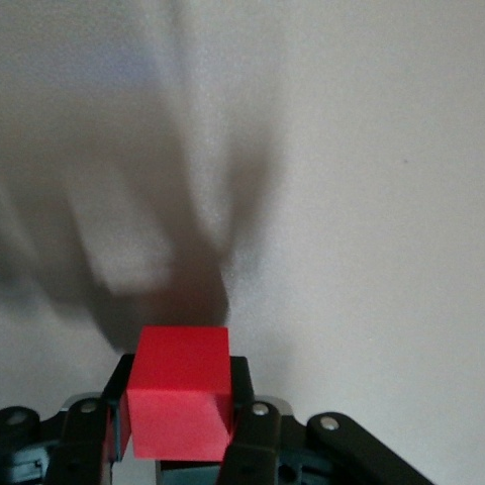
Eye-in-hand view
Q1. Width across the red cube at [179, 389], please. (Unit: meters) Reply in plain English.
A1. To grasp the red cube at [179, 389], the gripper must open about 0.034 m.

